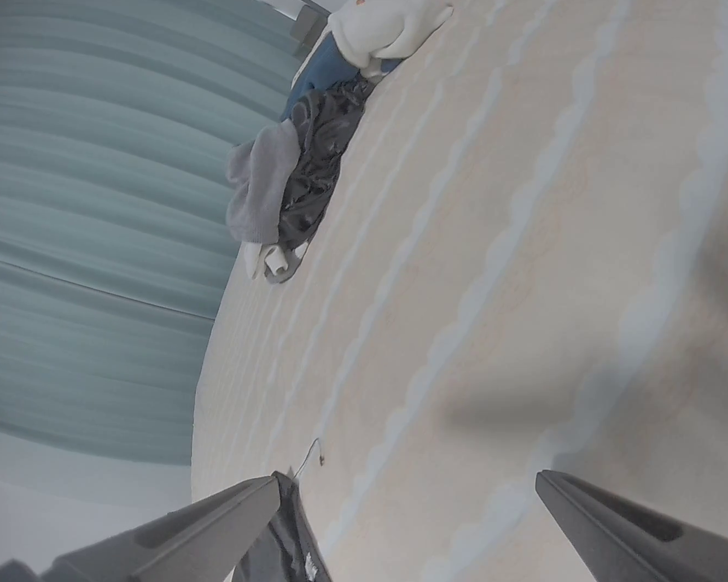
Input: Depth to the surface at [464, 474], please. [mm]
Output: 106 millimeters
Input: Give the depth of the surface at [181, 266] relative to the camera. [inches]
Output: 60.1 inches
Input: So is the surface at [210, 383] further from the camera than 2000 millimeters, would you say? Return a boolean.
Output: False
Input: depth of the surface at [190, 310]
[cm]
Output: 165.2 centimeters
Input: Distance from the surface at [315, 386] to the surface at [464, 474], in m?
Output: 0.171 meters
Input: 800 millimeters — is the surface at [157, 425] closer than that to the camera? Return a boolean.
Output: False
